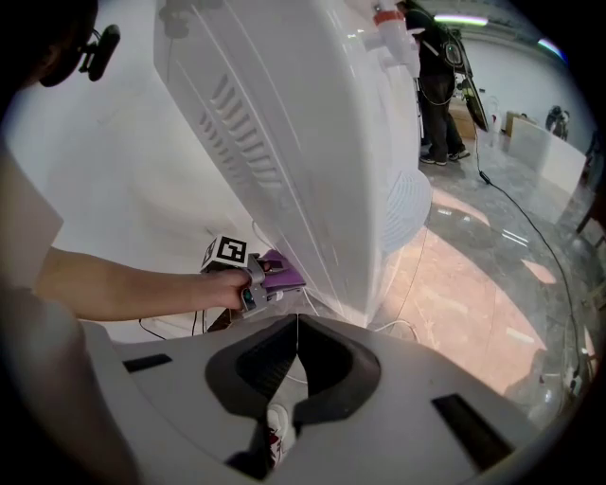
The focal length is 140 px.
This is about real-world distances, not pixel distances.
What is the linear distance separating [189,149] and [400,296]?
89.9 cm

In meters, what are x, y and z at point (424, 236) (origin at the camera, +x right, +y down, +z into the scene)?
(0.615, -0.035, 0.592)

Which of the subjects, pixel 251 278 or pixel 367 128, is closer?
pixel 367 128

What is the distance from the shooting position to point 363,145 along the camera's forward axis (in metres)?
0.07

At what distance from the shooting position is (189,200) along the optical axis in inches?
15.08

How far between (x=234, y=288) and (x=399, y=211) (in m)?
0.30

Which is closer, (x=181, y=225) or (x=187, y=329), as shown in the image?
(x=181, y=225)

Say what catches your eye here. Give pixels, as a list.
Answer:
- person [435,76]

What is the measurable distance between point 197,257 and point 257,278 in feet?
1.18

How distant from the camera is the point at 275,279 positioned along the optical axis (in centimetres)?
31.0

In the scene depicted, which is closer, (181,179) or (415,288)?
(181,179)

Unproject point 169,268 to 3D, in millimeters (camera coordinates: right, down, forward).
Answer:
(-457, 87, 385)

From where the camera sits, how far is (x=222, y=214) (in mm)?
479

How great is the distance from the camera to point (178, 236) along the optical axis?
1.264ft

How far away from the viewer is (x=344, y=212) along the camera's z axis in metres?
0.12

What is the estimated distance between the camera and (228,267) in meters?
0.23

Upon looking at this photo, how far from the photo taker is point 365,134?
63 mm

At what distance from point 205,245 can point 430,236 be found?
100.3 centimetres
